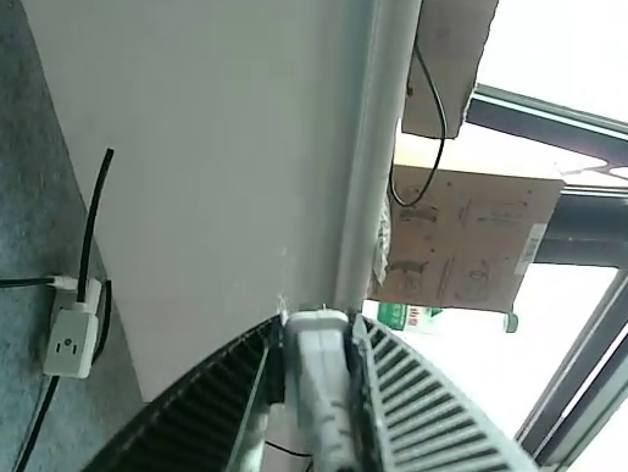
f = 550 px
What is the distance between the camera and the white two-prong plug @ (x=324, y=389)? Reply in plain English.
From where the picture was taken, the white two-prong plug @ (x=324, y=389) is about 107 millimeters away.
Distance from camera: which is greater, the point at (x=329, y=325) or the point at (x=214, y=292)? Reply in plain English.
Between the point at (x=329, y=325) and the point at (x=214, y=292), the greater distance from the camera belongs to the point at (x=214, y=292).
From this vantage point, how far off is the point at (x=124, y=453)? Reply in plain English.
The camera is separated from the point at (x=124, y=453) by 85 millimeters.
